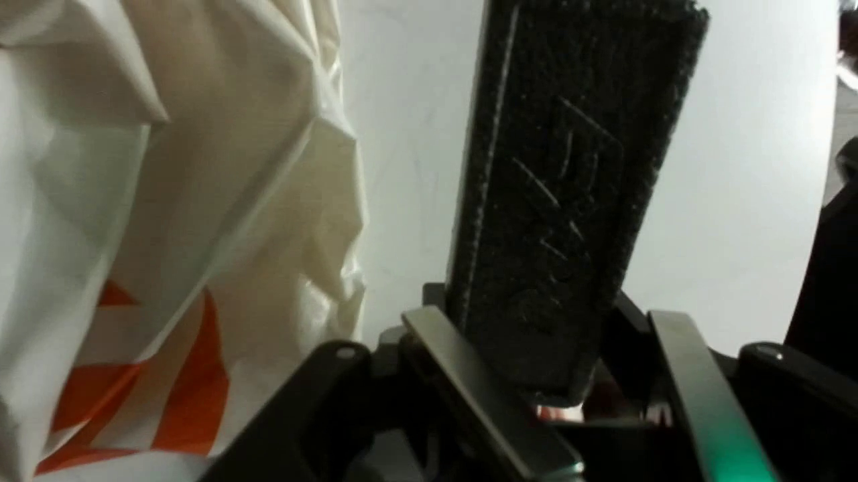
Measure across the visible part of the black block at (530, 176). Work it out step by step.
Actual size ≈ 5.3 cm
Endpoints: (465, 156), (645, 212)
Size in the image = √((645 − 465)² + (212 − 156)²) = 189 px
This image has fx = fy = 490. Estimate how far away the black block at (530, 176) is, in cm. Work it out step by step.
Distance from the camera = focal length × actual size ÷ size in the image = 490 × 5.3 ÷ 189 = 13.7 cm
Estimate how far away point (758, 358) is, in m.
0.117
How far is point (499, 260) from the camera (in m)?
0.147
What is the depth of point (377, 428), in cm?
11.5
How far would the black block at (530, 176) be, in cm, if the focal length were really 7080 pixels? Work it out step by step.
Distance from the camera = focal length × actual size ÷ size in the image = 7080 × 5.3 ÷ 189 = 198.5 cm
